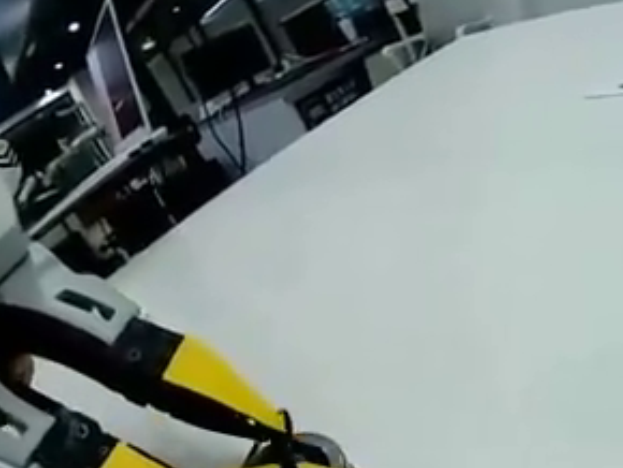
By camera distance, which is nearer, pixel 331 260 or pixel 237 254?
pixel 331 260

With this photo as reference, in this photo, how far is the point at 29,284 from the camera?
0.154 meters

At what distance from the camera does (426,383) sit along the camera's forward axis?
0.165 metres

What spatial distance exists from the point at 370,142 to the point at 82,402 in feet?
1.291

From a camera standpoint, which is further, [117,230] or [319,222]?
[117,230]

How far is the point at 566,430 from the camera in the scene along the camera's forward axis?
0.117 m

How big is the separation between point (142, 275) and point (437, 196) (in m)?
0.321

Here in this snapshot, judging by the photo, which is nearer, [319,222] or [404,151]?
[319,222]

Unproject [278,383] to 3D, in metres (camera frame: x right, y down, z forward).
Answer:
(-0.015, 0.071, 0.208)

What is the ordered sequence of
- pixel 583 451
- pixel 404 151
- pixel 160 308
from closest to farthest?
pixel 583 451 → pixel 160 308 → pixel 404 151

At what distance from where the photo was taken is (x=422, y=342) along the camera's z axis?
0.188 metres

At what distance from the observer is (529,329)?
0.534 feet

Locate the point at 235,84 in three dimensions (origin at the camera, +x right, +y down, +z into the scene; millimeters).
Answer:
(-443, -896, 2588)

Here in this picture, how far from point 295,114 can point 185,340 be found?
201.5 cm

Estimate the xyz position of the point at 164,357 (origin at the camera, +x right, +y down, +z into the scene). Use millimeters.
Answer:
(-50, 42, 144)

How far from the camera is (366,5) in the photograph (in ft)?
7.760

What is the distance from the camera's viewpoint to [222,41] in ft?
8.362

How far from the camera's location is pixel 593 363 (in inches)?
5.20

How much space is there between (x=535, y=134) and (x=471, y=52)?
20.95 inches

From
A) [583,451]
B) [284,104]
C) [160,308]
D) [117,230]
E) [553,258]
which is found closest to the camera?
[583,451]

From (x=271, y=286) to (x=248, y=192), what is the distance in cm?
27.8

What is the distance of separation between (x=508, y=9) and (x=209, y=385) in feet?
7.813

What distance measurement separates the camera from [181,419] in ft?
0.471
